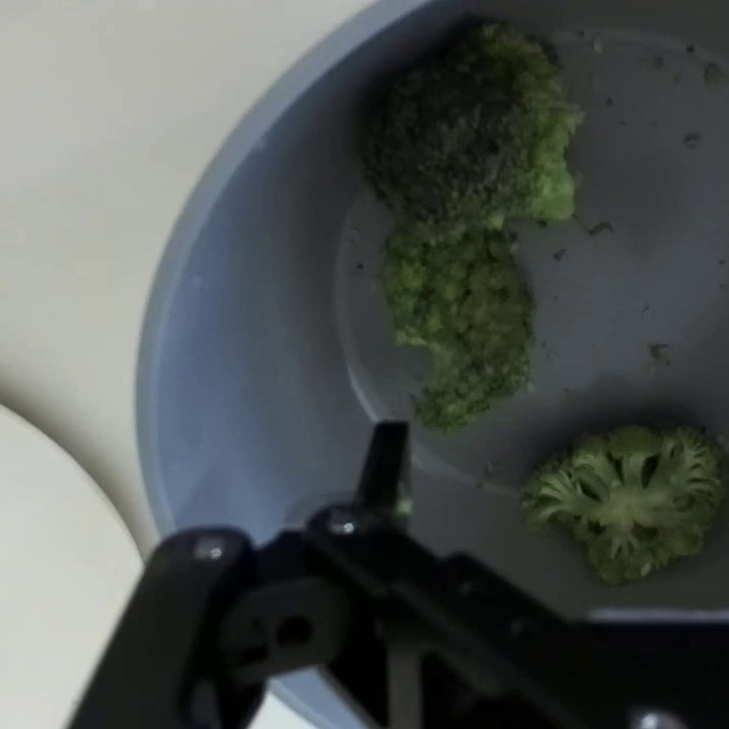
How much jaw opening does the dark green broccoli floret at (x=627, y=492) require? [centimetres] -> Roughly 6.6 centimetres
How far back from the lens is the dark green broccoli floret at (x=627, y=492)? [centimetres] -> Roughly 24.4 centimetres
